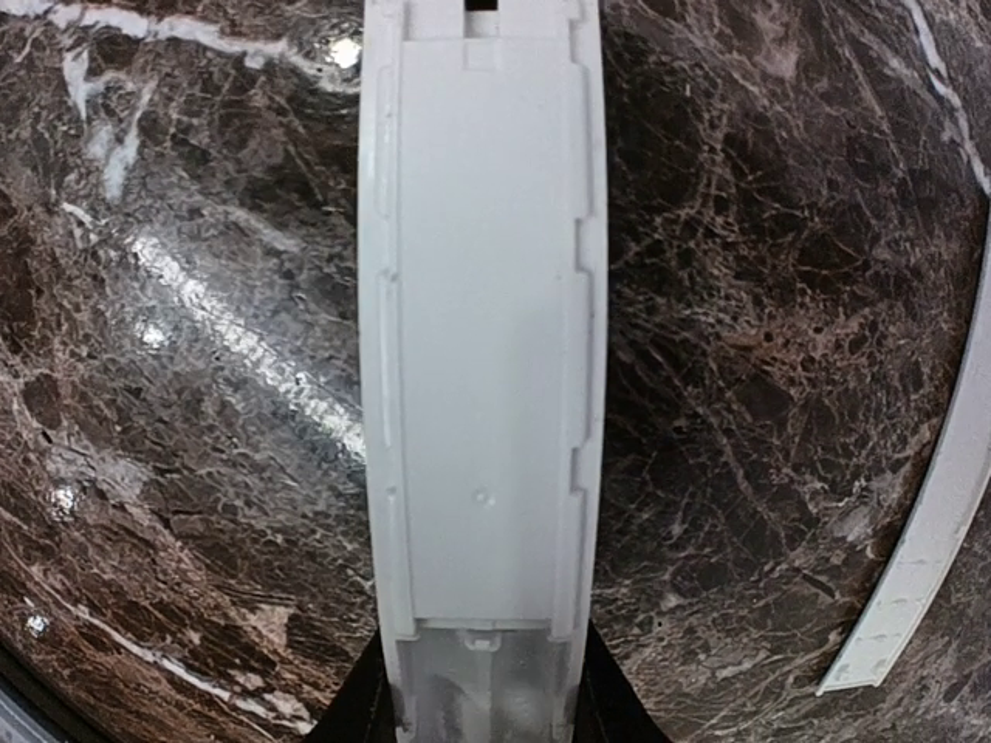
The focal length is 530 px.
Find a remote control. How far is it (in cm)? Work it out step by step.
Location: (482, 342)
Opposite edges: (361, 371), (604, 371)
Apparent size = 604 − 361 = 243 px
True size ≈ 2.9 cm
Depth = focal length × true size ÷ apparent size = 530 × 2.9 ÷ 243 = 6.3 cm
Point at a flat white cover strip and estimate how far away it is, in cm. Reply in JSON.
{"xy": [929, 528], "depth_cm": 10.5}
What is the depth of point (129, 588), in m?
0.12
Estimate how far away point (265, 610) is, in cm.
11.9
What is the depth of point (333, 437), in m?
0.10
